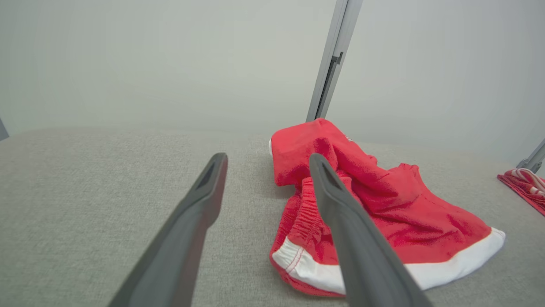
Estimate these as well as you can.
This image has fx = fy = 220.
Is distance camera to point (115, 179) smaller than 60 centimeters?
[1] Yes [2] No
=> [1]
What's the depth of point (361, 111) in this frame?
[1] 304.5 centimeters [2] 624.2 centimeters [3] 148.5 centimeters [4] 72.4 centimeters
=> [4]
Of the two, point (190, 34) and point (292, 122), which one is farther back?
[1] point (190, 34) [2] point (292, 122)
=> [2]
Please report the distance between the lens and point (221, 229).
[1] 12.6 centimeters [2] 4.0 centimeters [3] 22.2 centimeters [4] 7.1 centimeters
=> [3]
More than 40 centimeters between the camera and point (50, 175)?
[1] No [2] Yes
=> [1]
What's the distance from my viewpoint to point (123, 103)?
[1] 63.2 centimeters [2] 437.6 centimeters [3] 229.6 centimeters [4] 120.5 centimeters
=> [1]
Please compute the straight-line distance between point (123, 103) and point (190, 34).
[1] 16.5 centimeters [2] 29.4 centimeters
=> [2]
